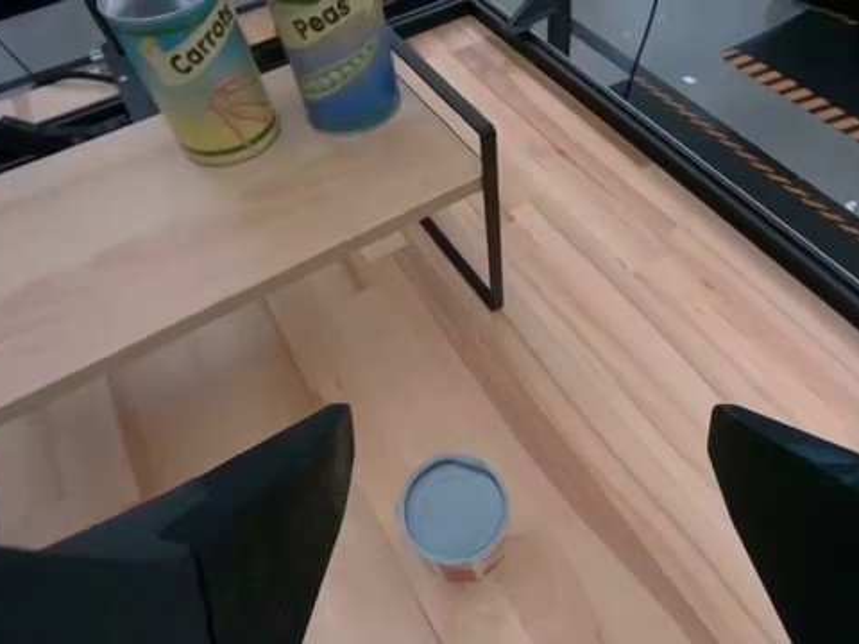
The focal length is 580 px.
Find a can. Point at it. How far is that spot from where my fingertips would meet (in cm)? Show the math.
Where the fingertips would meet: at (541, 424), depth: about 10.9 cm
Can: at (178, 34), depth: about 31.8 cm
Ahead = object depth - fingertip depth = 31.8 - 10.9 = 20.9 cm
Right of the fingertips: about -18.0 cm
Down from the fingertips: about -17.9 cm
Total distance = sqrt(ahead^2 + right^2 + down^2) = sqrt(20.9^2 + (-18.0)^2 + (-17.9)^2) = 32.9 cm
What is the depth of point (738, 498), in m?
0.098
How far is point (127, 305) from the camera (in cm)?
32.1
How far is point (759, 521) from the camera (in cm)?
9.2
